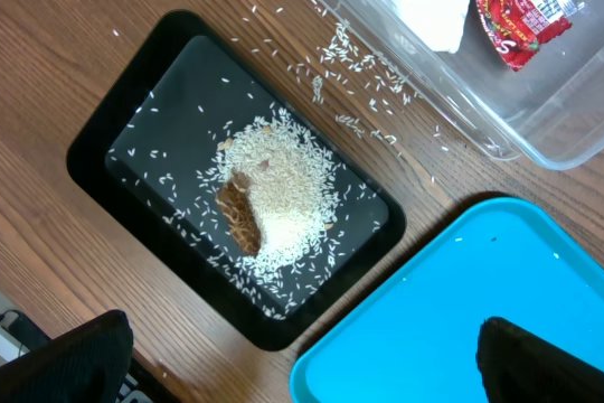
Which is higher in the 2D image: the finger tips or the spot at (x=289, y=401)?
the finger tips

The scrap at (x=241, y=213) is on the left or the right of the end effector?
left

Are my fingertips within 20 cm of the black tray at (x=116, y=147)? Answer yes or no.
no

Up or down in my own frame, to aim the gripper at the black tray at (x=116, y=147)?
down

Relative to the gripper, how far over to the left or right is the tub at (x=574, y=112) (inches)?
right: 7.9 in

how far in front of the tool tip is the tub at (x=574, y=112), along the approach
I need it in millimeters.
about 203 mm

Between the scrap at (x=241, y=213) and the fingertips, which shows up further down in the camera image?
the fingertips

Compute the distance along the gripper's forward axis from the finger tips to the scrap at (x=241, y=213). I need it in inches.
about 8.8 in

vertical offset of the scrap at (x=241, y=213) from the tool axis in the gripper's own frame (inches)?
down: 3.3 in

